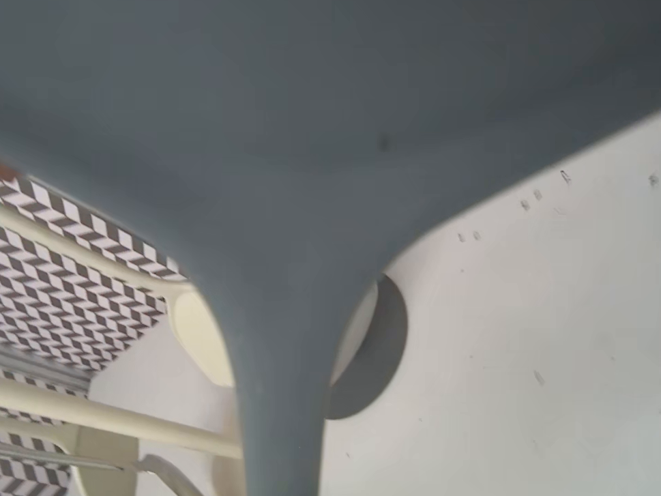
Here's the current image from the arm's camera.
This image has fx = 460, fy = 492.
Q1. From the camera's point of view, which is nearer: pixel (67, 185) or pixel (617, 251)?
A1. I'd say pixel (67, 185).

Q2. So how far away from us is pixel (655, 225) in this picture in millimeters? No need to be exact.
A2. It's roughly 308 mm from the lens.

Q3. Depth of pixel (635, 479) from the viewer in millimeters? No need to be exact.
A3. Somewhere near 260 mm.

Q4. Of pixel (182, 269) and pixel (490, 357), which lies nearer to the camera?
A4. That would be pixel (182, 269).

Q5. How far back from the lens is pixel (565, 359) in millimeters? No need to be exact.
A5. That's 305 mm.

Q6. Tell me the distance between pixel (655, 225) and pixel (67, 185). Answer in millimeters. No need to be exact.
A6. I get 333 mm.

